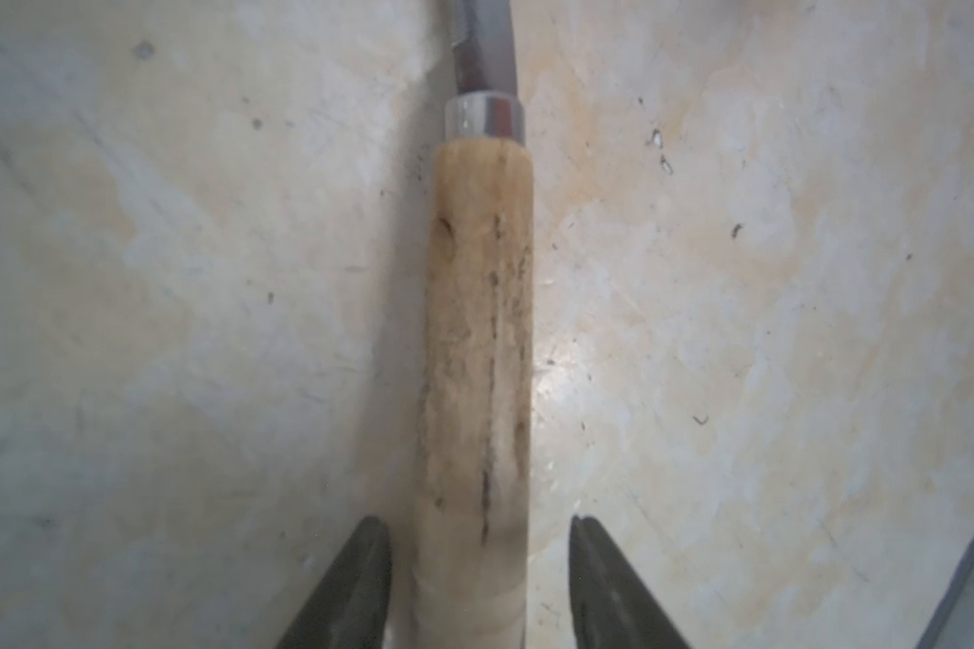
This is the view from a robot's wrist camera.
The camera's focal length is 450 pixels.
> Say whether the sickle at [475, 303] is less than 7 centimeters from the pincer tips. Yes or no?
yes
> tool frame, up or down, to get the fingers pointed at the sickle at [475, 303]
up
